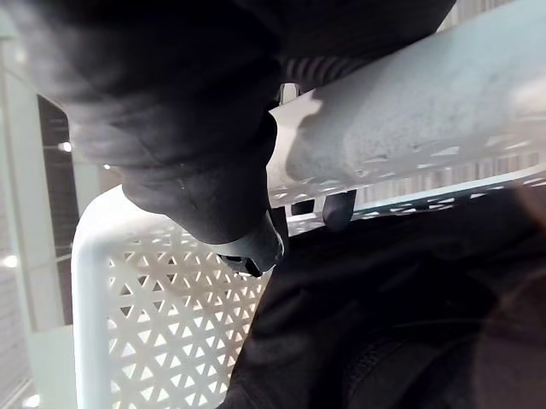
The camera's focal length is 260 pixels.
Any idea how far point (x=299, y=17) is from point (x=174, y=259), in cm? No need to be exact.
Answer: 15 centimetres
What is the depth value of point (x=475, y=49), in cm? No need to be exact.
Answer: 6 centimetres
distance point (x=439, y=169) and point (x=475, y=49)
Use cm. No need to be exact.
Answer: 3 centimetres
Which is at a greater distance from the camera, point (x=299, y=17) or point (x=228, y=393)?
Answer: point (x=228, y=393)
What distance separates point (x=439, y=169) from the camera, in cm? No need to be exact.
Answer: 8 centimetres
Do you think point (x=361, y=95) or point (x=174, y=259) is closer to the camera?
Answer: point (x=361, y=95)
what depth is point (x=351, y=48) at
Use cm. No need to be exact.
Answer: 7 centimetres
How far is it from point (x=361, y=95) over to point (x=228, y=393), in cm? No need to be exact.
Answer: 19 centimetres
